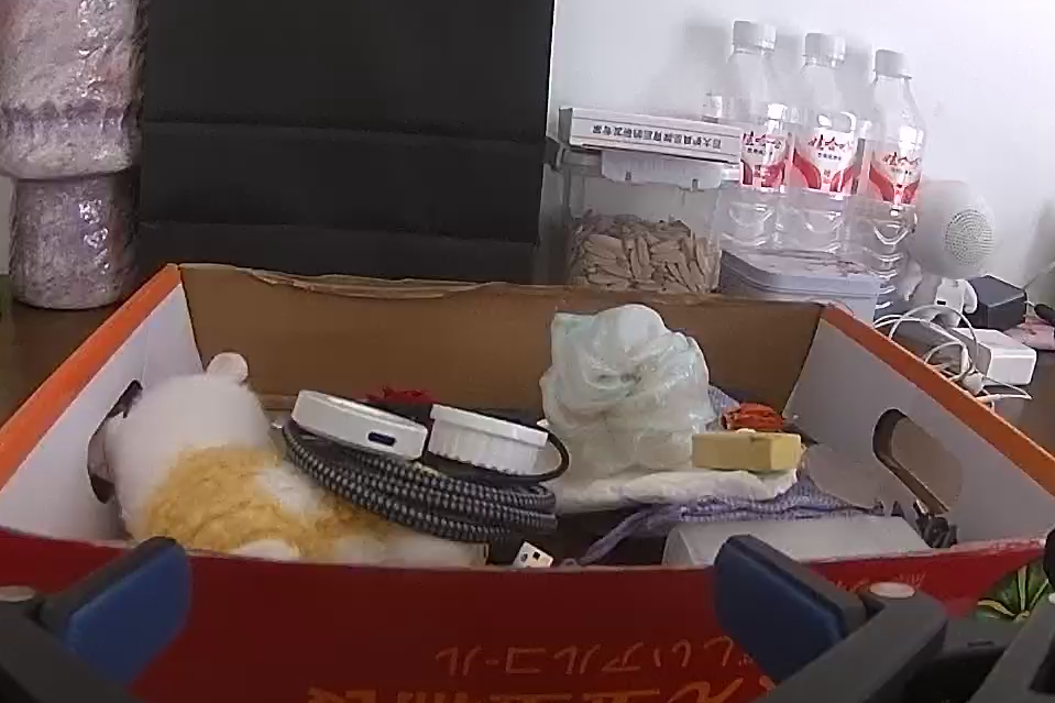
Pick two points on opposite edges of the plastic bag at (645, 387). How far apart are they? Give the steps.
Physical size ≈ 6.0 cm
Edges: (544, 400), (707, 380)
Apparent size = √((707 - 544)² + (400 - 380)²) = 164 px
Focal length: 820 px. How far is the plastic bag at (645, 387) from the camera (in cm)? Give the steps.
Distance from the camera = focal length · physical size / apparent size = 820 · 6.0 / 164 = 30.0 cm
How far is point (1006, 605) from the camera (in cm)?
18.6
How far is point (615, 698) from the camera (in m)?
0.183
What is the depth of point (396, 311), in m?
0.382
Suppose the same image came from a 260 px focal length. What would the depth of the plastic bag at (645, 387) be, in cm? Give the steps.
Distance from the camera = focal length · physical size / apparent size = 260 · 6.0 / 164 = 9.5 cm
